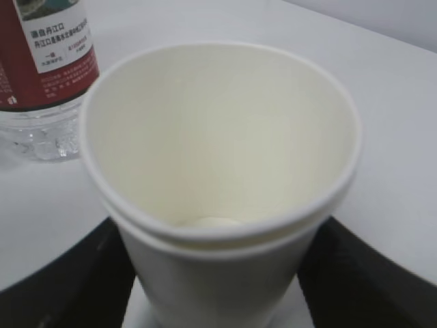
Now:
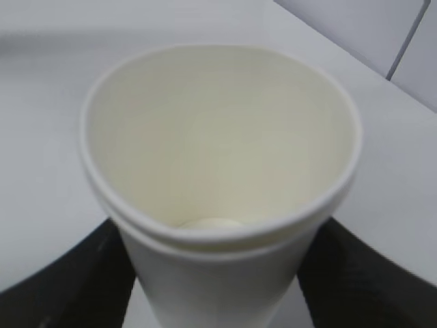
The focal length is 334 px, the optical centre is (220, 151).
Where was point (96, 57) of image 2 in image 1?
out of view
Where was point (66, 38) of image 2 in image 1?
out of view
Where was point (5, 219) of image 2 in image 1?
out of view
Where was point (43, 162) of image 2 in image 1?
out of view
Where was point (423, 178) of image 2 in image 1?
[316, 62]
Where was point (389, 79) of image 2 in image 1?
out of view
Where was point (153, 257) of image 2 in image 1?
on the gripper
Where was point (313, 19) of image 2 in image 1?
out of view
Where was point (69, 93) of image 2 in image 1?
out of view
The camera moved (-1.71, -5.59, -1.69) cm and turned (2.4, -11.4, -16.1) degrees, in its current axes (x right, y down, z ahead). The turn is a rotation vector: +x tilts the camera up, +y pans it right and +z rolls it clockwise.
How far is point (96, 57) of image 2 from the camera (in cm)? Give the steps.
Match in image 1: out of view, so can't triangulate
Depth ≈ 41.5 cm
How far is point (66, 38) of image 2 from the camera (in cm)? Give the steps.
Match in image 1: out of view, so can't triangulate
Depth ≈ 45.0 cm
